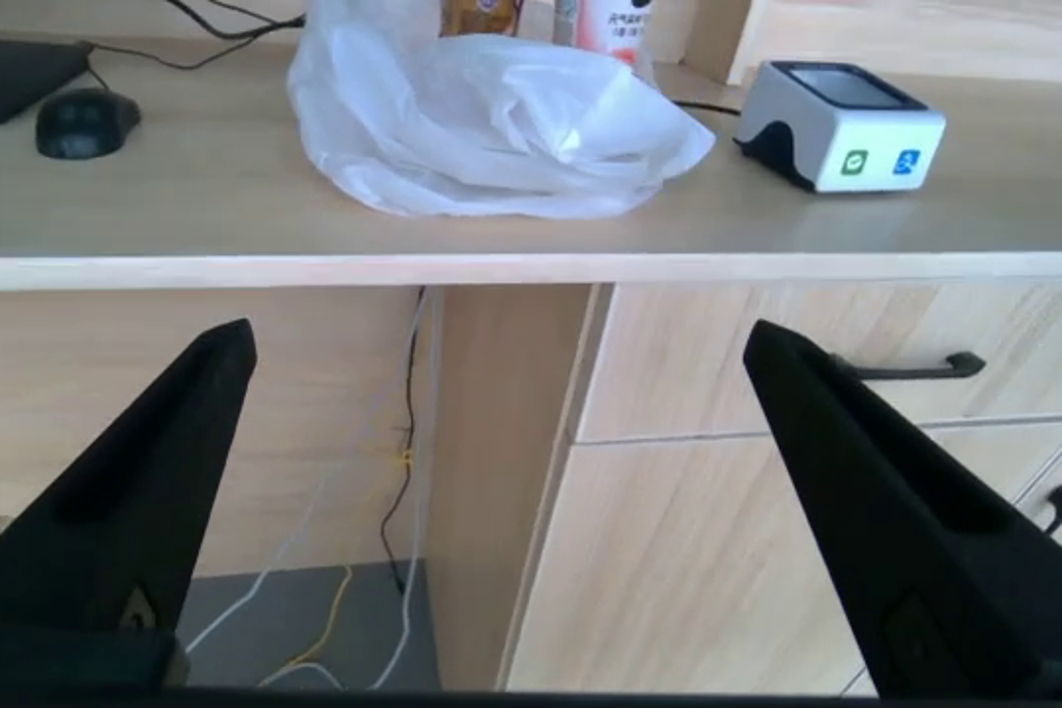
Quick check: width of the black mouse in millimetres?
63 millimetres.
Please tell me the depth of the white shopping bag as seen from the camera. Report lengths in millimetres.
278 millimetres.
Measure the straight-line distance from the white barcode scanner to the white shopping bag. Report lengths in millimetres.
290 millimetres.
